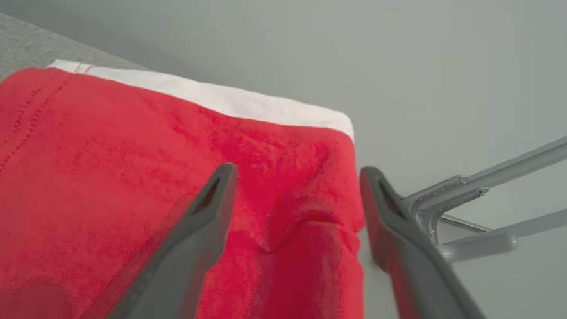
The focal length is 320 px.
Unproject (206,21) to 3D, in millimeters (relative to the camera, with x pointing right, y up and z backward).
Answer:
(-105, 189, -433)

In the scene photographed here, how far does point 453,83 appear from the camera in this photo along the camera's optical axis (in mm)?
514

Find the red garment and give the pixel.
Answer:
(84, 186)

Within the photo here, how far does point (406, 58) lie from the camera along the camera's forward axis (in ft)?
1.556

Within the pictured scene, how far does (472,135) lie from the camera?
622 mm

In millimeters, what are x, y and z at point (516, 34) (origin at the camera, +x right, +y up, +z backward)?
(337, 181, -426)

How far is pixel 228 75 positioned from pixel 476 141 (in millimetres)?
513

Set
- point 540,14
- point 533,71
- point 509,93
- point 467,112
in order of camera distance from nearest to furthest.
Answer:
1. point 540,14
2. point 533,71
3. point 509,93
4. point 467,112

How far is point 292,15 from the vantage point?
42.2 centimetres

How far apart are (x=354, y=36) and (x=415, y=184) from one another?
52.3 centimetres

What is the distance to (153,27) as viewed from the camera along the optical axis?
443 millimetres

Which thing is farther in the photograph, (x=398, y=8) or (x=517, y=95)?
(x=517, y=95)

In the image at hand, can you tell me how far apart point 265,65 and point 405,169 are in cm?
46.2

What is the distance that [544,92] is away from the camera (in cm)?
48.8

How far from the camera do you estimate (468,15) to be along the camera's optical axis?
1.338 feet

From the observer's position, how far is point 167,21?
1.426 feet

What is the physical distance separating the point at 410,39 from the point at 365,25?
0.074 metres

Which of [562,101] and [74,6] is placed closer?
[74,6]
